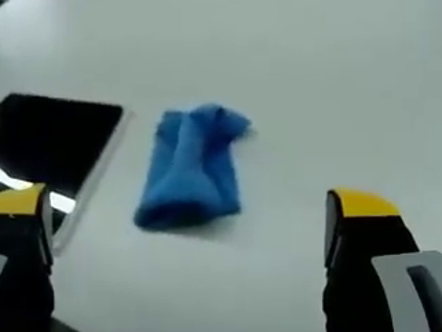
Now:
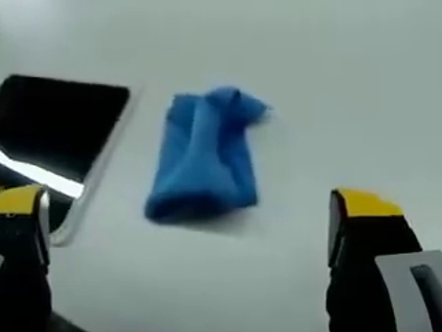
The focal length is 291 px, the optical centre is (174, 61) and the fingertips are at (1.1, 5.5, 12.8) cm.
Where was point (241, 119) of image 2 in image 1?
[225, 134]
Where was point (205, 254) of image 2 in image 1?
[193, 259]
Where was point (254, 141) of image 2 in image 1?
[237, 154]
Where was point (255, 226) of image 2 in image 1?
[240, 233]
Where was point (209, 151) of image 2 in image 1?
[194, 163]
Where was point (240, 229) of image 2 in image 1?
[225, 236]
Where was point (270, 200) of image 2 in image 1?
[253, 208]
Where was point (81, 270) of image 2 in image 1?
[76, 277]
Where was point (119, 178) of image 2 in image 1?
[111, 190]
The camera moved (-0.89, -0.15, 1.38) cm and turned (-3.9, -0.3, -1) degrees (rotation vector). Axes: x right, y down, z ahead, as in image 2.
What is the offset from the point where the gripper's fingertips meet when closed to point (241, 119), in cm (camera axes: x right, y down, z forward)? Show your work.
Same point in image 1: (225, 134)
Lens distortion: small
With the camera's turn undone = (225, 134) rotated by (3.9, 0.3, 1) degrees = (225, 114)
Disparity in x = 225 - 241 = -16 px
Pixels from centre = 225 - 174 = 51 px
Depth = (focal length * move right - pixels from centre * move ahead) / disparity = (291 * (-0.89) - 51 * 1.38) / (-16) = (-258.99 - 70.38) / (-16) = -329.37 / (-16) = 20.6 cm
Right of the camera: about 4.9 cm
Down from the camera: about 4.2 cm
Offset = (right, down, depth) - fingertips = (4.9, 4.2, 20.6) - (1.1, 5.5, 12.8) = (3.8, -1.3, 7.8) cm
Between the fingers? no
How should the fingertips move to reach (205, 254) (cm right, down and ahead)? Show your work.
Same point in image 1: (193, 259)
Lens distortion: too large to triangulate
Estimated depth: about 15.2 cm
Right of the camera: about 2.0 cm
Down from the camera: about 12.0 cm
Offset = (right, down, depth) - fingertips = (2.0, 12.0, 15.2) - (1.1, 5.5, 12.8) = (0.9, 6.5, 2.4) cm
Between the fingers? no
